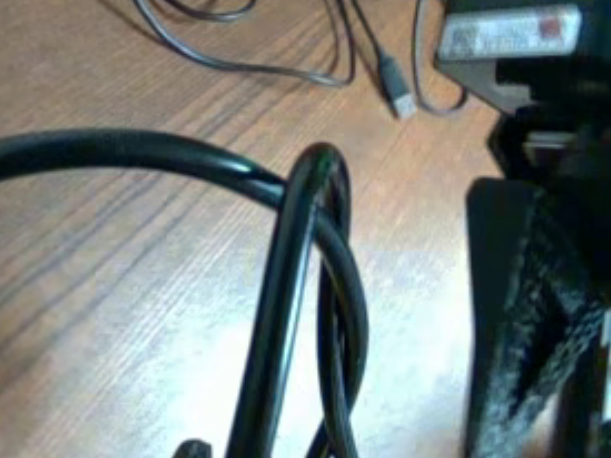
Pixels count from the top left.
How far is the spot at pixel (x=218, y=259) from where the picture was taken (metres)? Roughly 0.319 metres.
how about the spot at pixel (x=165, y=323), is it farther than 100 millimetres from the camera Yes.
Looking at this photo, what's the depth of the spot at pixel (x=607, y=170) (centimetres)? Roughly 18.9 centimetres.
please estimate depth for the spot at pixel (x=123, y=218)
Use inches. Roughly 11.2 inches.
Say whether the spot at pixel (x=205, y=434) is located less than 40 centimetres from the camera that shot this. Yes.
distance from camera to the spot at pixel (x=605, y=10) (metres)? Roughly 0.141 metres.
